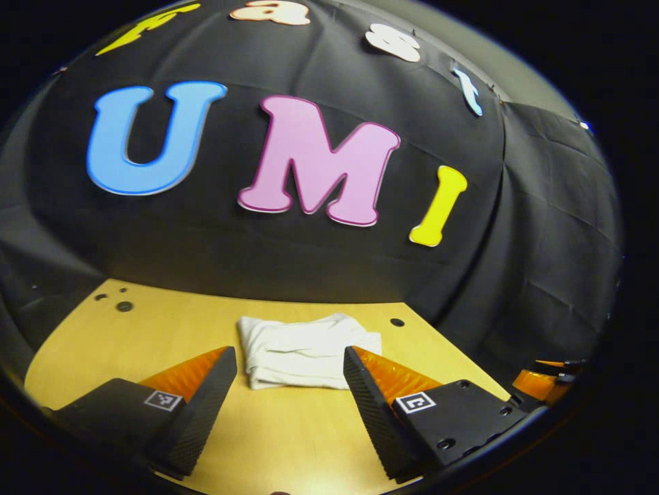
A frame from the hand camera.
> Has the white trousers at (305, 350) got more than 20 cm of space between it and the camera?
yes
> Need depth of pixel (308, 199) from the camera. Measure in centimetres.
around 47.7 cm
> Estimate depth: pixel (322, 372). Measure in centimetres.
around 42.0 cm
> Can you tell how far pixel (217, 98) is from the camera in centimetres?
around 30.7 cm
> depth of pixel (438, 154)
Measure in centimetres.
around 54.8 cm
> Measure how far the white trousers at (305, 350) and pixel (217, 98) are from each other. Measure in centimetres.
around 67.5 cm
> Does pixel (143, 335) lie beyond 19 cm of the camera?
yes
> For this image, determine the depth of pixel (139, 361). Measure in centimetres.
around 25.8 cm
